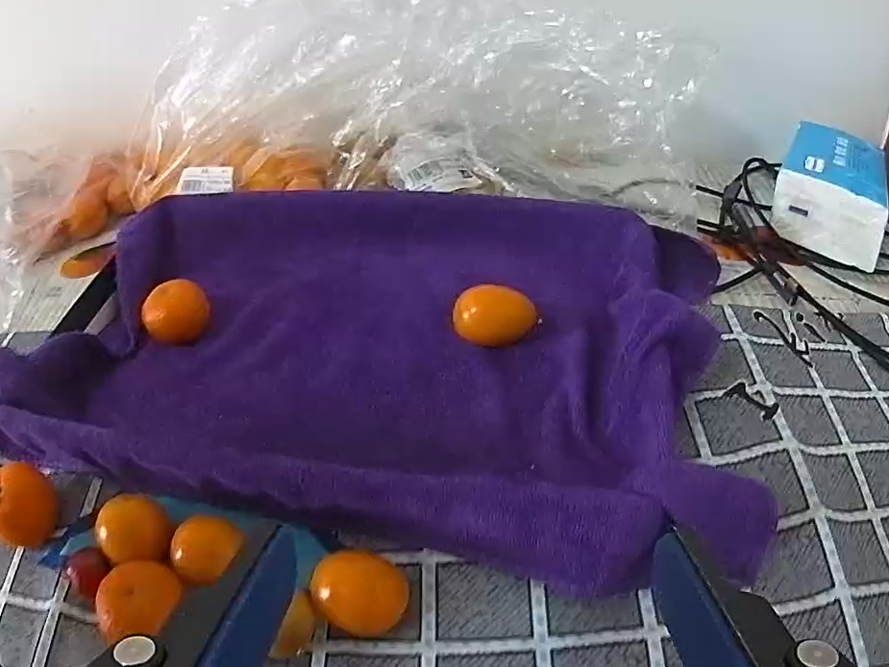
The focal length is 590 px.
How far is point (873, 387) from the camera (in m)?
0.29
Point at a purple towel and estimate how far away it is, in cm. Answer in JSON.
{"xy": [364, 359], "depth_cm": 30.3}
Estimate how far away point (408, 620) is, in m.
0.22
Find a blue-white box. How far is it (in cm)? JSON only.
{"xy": [832, 196], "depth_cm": 34.7}
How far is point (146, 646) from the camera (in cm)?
6.8
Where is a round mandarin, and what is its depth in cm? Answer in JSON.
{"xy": [174, 308], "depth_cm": 29.9}
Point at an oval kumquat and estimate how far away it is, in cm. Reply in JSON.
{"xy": [496, 313], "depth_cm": 29.3}
